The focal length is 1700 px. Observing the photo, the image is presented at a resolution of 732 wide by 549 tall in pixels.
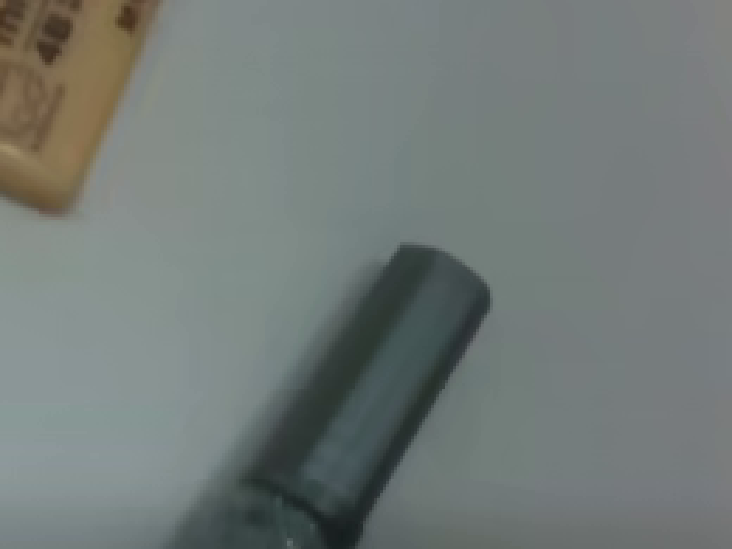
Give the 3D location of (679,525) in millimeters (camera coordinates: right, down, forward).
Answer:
(36, 29, 200)

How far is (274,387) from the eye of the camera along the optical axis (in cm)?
18.7

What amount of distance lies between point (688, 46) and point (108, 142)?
73 millimetres

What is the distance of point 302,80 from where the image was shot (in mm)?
195

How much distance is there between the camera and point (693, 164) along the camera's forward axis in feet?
0.69

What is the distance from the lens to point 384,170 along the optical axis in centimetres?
19.6

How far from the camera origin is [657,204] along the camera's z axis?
0.21m

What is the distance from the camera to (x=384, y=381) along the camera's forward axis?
0.18 meters

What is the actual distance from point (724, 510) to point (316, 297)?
5.4cm

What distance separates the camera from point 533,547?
0.19 meters

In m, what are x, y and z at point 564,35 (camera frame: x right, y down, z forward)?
(0.023, -0.028, 0.207)

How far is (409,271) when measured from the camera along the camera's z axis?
184 mm

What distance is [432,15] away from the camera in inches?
7.95

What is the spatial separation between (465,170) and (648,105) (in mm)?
25

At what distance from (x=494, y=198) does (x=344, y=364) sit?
0.03m

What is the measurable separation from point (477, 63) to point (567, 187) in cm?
1.8

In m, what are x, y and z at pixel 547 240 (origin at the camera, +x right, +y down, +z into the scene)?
(0.021, -0.004, 0.201)
